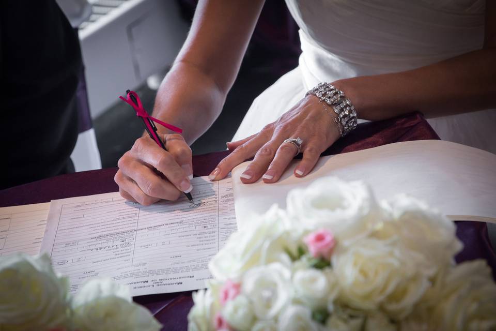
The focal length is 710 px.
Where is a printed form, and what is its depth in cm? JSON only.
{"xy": [142, 237], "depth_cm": 71.8}
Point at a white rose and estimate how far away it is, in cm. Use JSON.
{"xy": [336, 208], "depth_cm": 49.1}
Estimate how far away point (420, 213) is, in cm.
48.1
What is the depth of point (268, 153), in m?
0.78
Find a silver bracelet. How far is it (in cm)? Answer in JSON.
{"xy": [337, 106], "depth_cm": 82.6}
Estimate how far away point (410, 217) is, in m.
0.48
